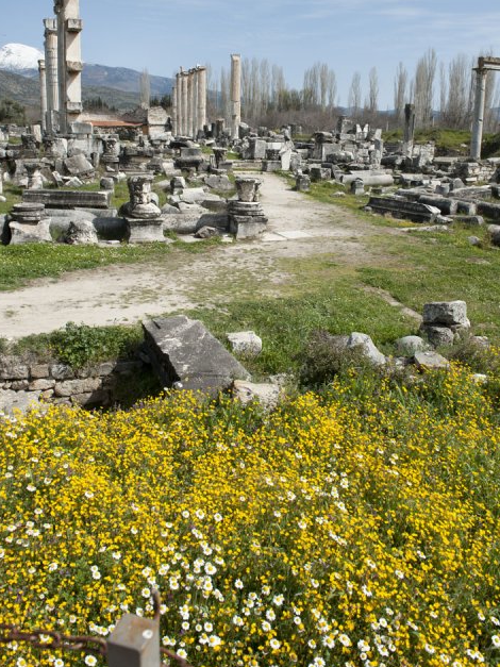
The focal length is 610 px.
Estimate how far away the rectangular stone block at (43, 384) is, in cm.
727.3
